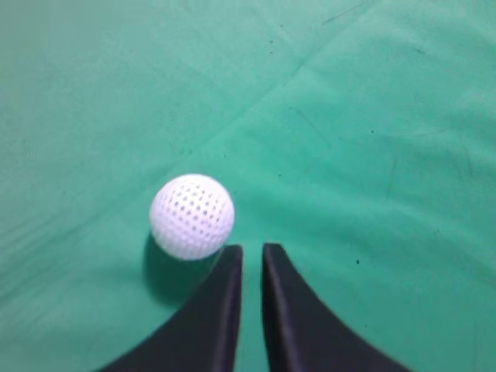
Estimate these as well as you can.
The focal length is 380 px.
Question: What's the approach distance from the fingertips to the ball (centimeters)? Number only.
Answer: 4.4

Question: Does the ball lie left or right of the jaws?
Answer: left

